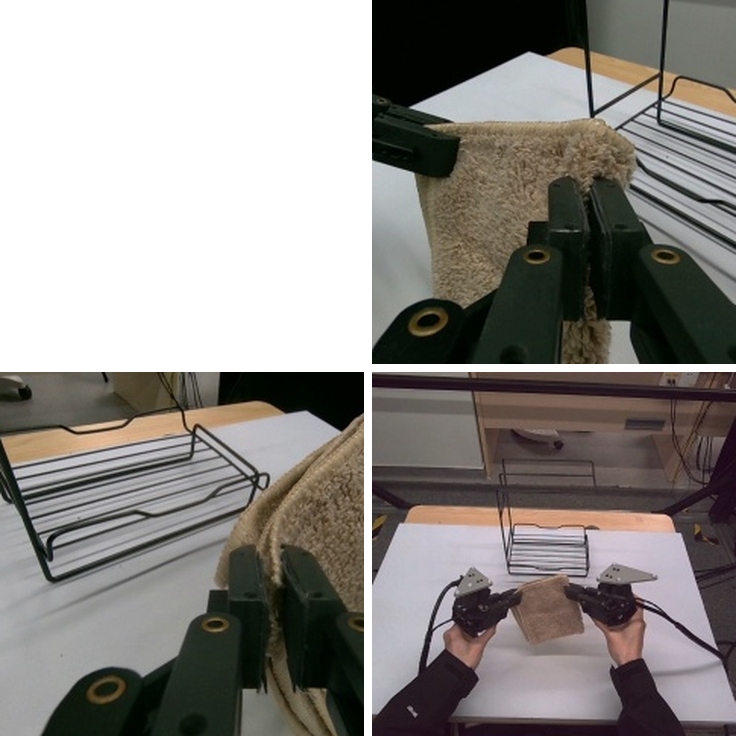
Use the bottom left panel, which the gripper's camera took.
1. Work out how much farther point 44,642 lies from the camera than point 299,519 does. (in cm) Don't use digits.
Twelve centimetres.
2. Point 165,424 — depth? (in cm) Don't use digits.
Forty-nine centimetres.
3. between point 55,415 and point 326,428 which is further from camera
Point 55,415.
